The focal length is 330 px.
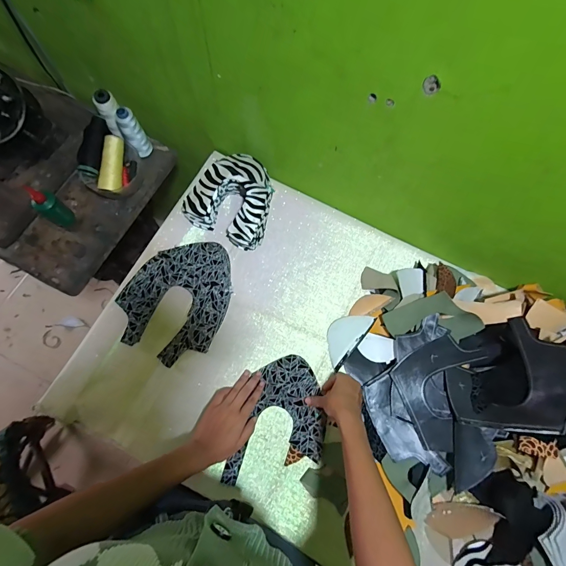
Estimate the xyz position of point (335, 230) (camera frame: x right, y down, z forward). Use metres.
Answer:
(0.113, -0.112, 0.698)

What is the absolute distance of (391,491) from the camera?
22.29 inches

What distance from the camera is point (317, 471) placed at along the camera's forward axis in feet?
1.877

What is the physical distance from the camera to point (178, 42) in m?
0.526

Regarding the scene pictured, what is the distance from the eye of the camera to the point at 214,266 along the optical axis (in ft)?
2.089

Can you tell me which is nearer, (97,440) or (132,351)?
(132,351)

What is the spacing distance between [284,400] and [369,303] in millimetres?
251

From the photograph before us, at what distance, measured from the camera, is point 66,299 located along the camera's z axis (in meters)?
1.357

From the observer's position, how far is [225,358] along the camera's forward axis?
0.622 m

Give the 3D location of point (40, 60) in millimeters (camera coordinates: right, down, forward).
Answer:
(-523, -480, 702)

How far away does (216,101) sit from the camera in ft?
1.991

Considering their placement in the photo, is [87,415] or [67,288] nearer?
[87,415]

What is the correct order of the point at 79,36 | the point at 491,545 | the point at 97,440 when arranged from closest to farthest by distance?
the point at 491,545 → the point at 79,36 → the point at 97,440

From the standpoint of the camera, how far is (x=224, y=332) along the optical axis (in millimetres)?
639

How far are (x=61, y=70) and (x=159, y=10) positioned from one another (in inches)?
15.78

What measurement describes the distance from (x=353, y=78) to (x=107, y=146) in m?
0.504

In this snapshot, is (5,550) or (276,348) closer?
(5,550)

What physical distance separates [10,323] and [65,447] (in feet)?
1.809

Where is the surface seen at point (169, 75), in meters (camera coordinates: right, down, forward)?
(-0.215, -0.392, 0.616)

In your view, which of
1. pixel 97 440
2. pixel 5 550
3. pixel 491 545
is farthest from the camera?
pixel 97 440

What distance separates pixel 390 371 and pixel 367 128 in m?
0.416

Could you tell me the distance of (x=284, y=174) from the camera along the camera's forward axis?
700 millimetres

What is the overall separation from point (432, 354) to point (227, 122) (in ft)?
1.933
